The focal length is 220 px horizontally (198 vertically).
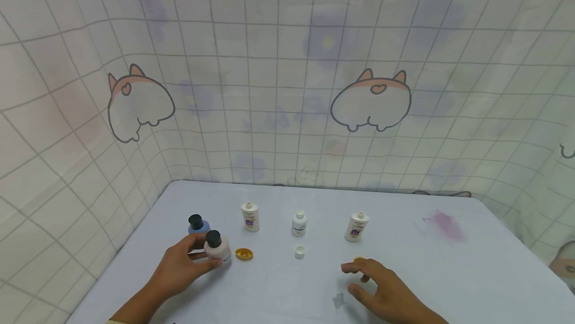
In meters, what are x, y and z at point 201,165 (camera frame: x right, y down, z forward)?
(-0.278, 0.010, 0.714)

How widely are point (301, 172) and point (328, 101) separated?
0.872 ft

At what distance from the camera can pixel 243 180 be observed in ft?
2.463

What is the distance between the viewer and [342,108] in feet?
1.907

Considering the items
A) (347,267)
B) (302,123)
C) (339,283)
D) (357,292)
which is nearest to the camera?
(357,292)

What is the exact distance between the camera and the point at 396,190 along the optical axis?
75.7cm

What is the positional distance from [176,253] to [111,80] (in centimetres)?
39.8

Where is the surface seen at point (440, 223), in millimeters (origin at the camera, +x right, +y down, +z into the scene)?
(429, 192, 631)

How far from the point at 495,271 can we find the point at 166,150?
36.67 inches

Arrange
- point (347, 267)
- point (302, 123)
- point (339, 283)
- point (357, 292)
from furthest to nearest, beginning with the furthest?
1. point (302, 123)
2. point (339, 283)
3. point (347, 267)
4. point (357, 292)

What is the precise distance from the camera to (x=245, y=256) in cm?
53.5

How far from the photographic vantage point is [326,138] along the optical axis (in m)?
0.640

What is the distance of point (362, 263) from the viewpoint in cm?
42.7

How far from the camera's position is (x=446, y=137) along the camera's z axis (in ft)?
2.051

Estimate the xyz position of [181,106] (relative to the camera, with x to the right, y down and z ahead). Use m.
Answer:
(-0.278, -0.163, 0.584)

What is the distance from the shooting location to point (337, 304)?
0.461 m

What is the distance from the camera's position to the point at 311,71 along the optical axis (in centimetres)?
53.0

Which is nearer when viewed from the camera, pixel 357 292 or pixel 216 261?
pixel 357 292

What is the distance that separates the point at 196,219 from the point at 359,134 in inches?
19.07

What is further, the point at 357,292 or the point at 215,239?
the point at 215,239

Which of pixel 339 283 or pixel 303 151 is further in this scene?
pixel 303 151

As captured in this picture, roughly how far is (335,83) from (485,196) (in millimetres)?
650

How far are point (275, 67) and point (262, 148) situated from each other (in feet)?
0.829
